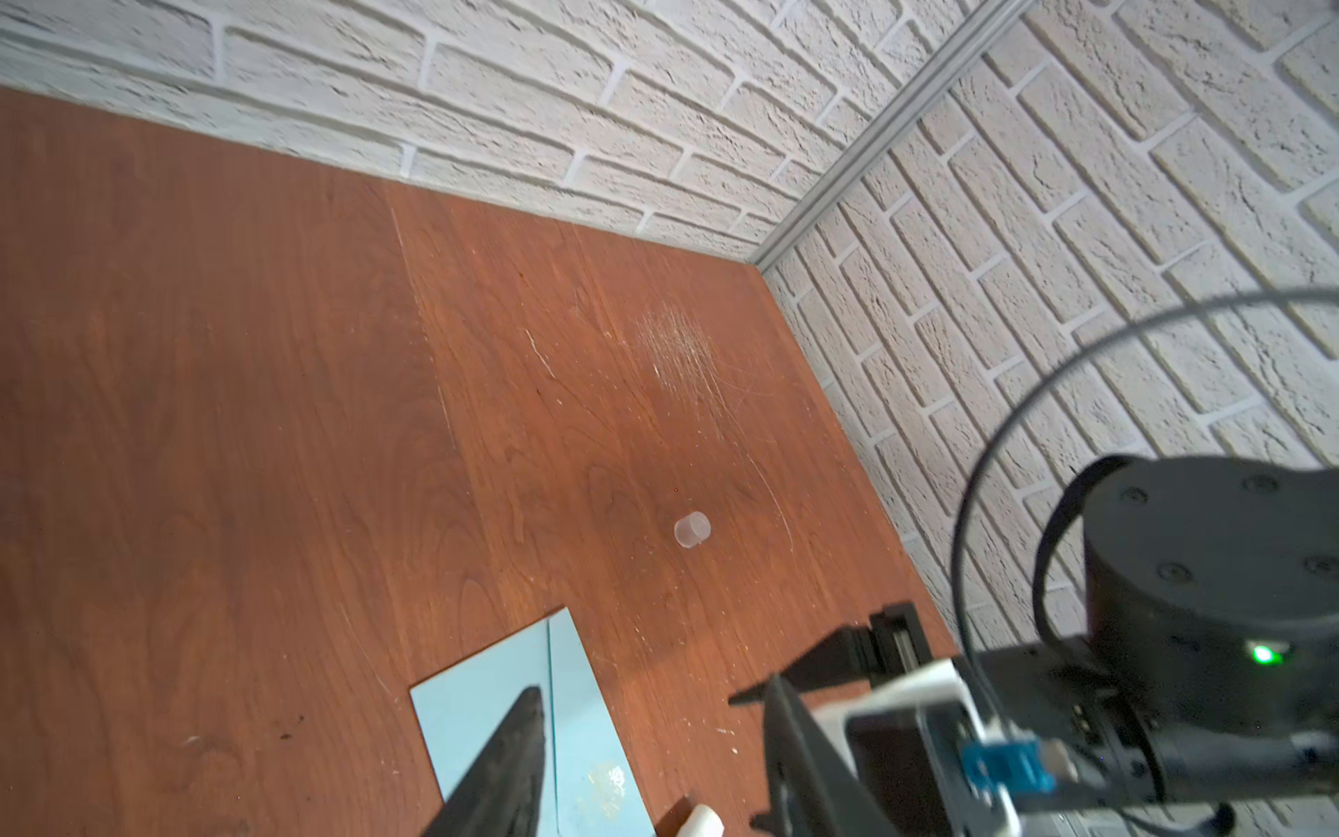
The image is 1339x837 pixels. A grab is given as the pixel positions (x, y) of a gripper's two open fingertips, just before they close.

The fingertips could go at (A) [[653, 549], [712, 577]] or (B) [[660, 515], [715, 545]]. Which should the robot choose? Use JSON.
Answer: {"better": "B", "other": "misses"}

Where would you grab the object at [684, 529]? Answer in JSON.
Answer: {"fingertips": [[676, 509], [700, 555]]}

